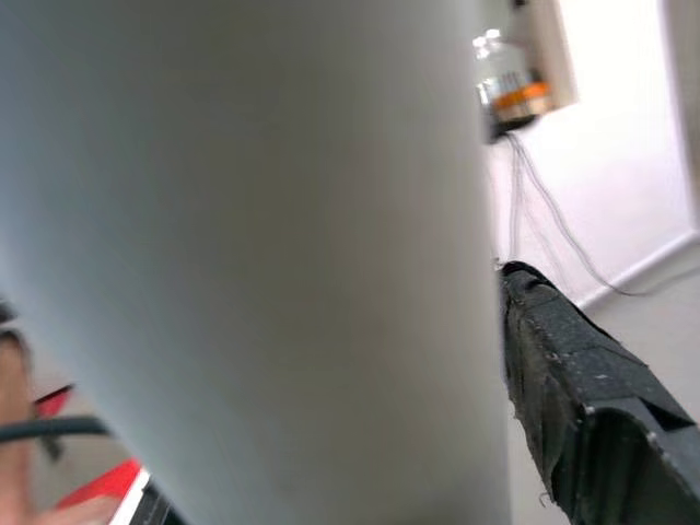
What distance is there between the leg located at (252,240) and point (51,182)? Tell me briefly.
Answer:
The distance of the leg located at (252,240) from point (51,182) is about 3.7 cm.
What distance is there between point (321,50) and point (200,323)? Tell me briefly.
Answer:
The distance of point (321,50) from point (200,323) is about 3.2 cm.
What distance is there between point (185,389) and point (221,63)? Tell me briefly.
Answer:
The distance of point (185,389) from point (221,63) is about 3.7 cm.
